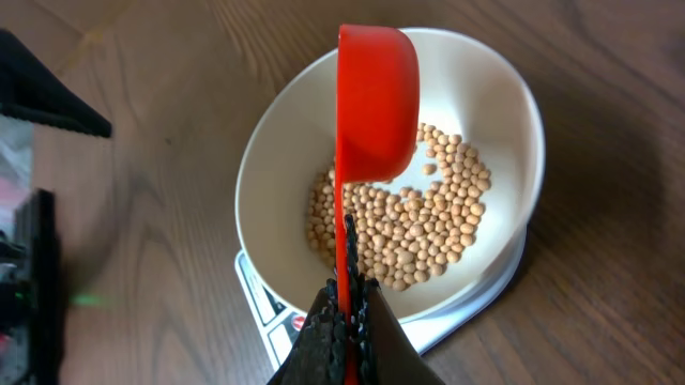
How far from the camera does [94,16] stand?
712 millimetres

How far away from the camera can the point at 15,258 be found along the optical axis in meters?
0.453

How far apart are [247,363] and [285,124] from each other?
7.66 inches

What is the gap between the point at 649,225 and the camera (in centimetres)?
19.8

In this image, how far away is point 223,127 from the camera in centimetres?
41.2

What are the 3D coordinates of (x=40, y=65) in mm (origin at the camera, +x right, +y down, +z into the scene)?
(-189, -79, 218)

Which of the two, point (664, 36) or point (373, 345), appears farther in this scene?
point (664, 36)

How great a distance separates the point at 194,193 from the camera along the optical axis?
39.1 cm

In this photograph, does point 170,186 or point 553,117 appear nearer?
point 553,117

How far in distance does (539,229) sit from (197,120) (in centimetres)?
39.8

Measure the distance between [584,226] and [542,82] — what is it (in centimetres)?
11.3

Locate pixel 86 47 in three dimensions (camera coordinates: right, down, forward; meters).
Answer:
(-0.543, -0.307, 0.738)

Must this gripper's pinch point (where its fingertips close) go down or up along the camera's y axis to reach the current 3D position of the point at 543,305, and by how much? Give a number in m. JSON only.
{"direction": "down", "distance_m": 0.034}

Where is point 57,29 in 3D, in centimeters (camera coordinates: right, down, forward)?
(-57.4, -32.8, 70.0)

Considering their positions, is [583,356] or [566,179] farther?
[566,179]

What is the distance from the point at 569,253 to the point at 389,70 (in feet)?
0.577

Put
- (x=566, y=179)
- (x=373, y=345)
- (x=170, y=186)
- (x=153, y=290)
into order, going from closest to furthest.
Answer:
1. (x=373, y=345)
2. (x=566, y=179)
3. (x=153, y=290)
4. (x=170, y=186)

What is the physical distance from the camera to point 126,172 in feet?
1.560

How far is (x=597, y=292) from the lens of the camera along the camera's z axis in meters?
0.197

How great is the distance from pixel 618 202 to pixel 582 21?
14.7cm

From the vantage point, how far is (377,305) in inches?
2.99

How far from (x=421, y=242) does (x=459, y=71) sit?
10.1cm

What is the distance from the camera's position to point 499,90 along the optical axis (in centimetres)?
17.4

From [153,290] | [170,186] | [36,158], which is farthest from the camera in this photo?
[36,158]

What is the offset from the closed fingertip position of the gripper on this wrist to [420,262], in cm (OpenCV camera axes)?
(4.8, 0.8, 11.1)

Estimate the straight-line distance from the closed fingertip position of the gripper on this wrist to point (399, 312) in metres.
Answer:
0.090

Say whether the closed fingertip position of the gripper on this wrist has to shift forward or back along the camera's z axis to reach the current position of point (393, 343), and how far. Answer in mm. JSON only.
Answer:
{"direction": "back", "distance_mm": 32}
